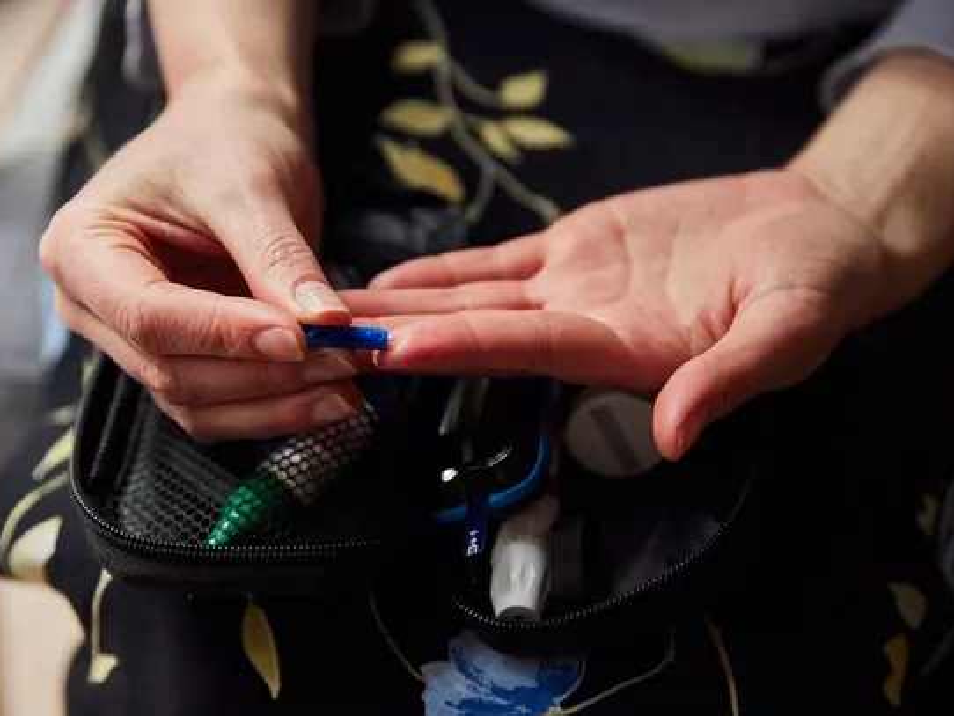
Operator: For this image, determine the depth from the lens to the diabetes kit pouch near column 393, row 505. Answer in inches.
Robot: 25.9
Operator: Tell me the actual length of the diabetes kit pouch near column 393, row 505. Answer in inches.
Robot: 8.5
